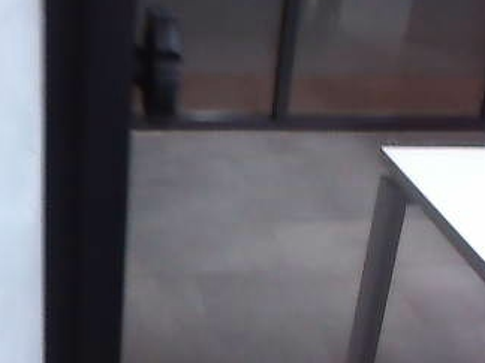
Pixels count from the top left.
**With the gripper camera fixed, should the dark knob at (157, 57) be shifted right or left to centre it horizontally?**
Right.

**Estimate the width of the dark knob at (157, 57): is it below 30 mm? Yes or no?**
Yes.

